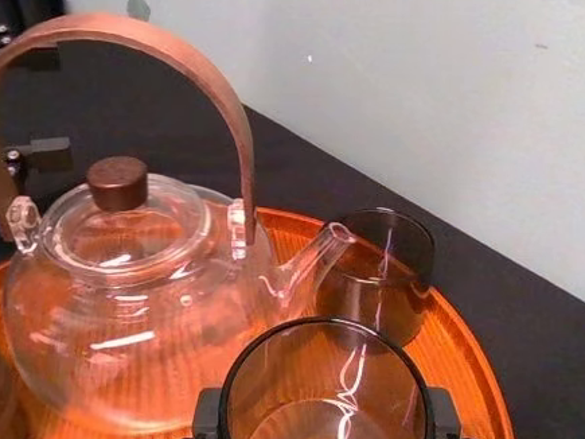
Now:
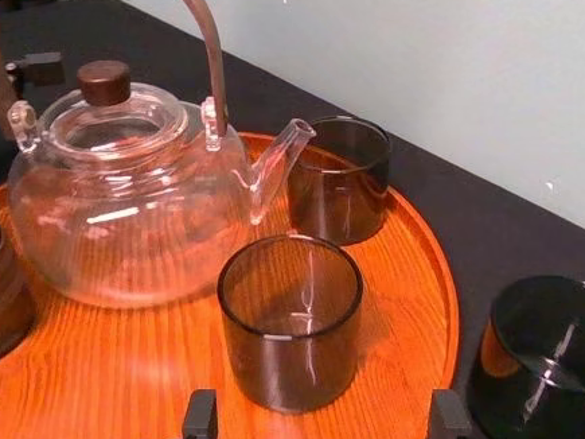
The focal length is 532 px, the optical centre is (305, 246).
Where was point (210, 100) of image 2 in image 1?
[239, 203]
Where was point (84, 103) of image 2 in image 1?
[93, 203]
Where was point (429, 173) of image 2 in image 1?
[467, 259]
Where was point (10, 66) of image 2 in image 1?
[12, 155]
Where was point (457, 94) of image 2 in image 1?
[500, 176]
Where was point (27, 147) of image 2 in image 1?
[27, 247]
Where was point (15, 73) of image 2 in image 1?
[17, 162]
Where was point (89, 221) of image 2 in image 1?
[95, 345]
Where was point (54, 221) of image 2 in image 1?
[55, 342]
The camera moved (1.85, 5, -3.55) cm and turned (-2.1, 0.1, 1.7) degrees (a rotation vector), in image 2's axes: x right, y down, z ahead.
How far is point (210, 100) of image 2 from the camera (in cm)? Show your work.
Match in image 1: (239, 203)
Lens distortion: small
With the camera's turn undone = (239, 203) rotated by (2.1, -0.1, -1.7) degrees = (236, 185)
Disparity in y = 185 − 100 = 85 px
Pixels from centre = 185 − 246 = -61 px
Depth = (focal length × move down − pixels from centre × move ahead) ÷ disparity = (532 × 5 − (-61) × (-3.55)) ÷ 85 = (2660 − 216.55) ÷ 85 = 2443.45 ÷ 85 = 28.7 cm
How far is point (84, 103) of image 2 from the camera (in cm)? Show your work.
Match in image 1: (93, 203)
Lens distortion: small
With the camera's turn undone = (93, 203) rotated by (2.1, -0.1, -1.7) degrees = (90, 190)
Disparity in y = 190 − 103 = 87 px
Pixels from centre = 190 − 246 = -56 px
Depth = (focal length × move down − pixels from centre × move ahead) ÷ disparity = (532 × 5 − (-56) × (-3.55)) ÷ 87 = (2660 − 198.8) ÷ 87 = 2461.2 ÷ 87 = 28.3 cm
